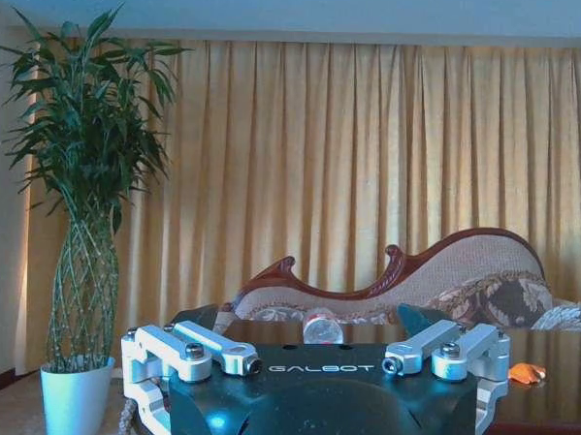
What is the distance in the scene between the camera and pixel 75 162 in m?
1.818

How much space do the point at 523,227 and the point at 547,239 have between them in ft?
0.690

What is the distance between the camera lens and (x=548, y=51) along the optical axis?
8.759 feet

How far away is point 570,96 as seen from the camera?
104.05 inches

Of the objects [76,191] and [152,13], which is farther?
[152,13]

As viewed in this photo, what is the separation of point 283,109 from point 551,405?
240.3 centimetres

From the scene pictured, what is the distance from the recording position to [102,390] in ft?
6.157

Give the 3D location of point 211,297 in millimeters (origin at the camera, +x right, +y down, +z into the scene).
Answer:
(-521, 535, 2529)

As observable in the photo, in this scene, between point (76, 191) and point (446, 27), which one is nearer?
point (76, 191)

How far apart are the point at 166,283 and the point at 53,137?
1149 mm

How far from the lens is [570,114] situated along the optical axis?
262.9 cm

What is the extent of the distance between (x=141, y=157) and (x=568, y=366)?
7.014ft

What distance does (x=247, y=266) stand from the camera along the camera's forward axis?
2588 mm

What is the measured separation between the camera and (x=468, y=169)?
8.631ft

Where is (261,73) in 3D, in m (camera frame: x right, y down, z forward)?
(-0.201, -1.001, 2.653)

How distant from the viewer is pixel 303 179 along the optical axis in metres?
2.611

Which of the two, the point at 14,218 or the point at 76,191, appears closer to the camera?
the point at 76,191
